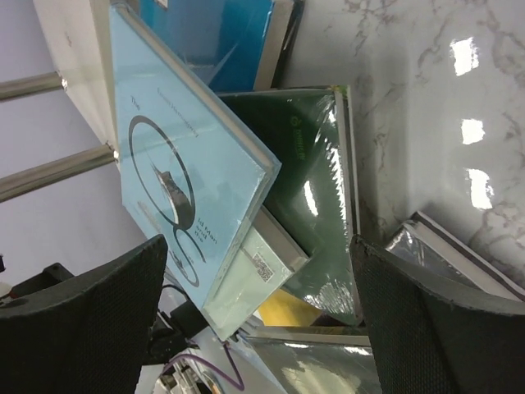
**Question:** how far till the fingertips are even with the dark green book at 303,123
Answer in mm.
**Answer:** 51mm

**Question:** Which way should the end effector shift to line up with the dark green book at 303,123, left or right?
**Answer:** right

